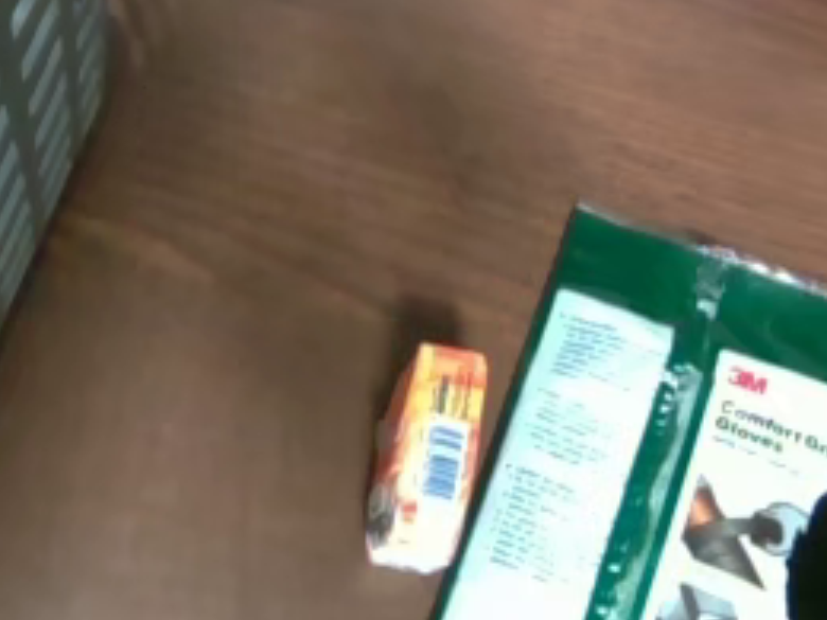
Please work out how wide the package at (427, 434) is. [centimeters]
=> Looks like 3.3 centimetres.
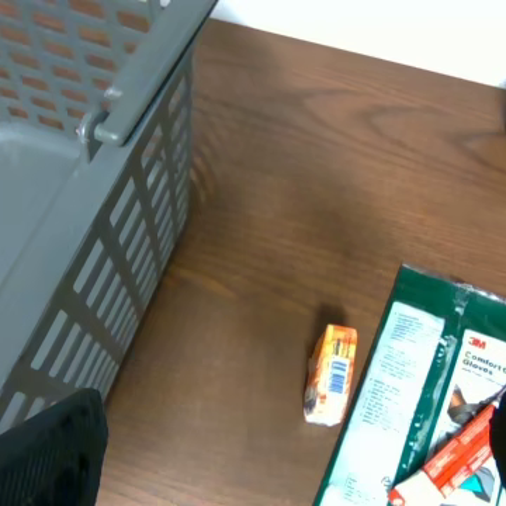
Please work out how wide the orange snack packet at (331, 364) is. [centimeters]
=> Looks like 3.5 centimetres.
